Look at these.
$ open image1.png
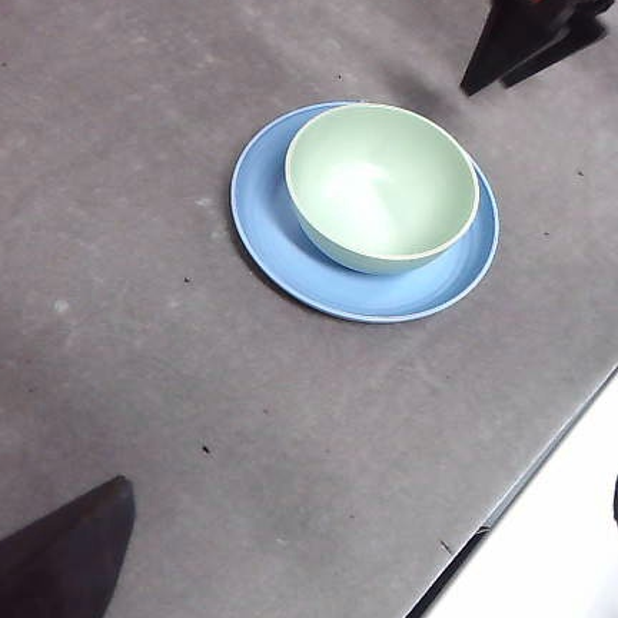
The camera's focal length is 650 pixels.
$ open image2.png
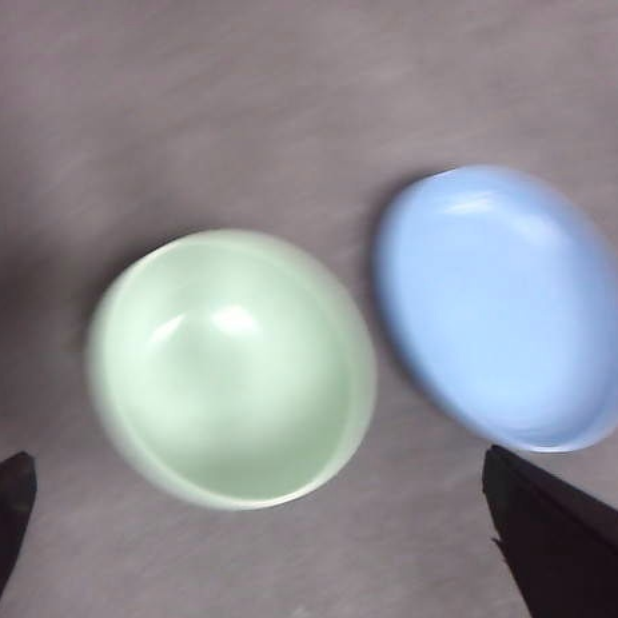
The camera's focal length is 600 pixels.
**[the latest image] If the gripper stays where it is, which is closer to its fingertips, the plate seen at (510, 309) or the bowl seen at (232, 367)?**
The bowl

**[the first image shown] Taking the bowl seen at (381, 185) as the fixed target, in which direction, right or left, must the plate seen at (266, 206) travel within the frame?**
Right

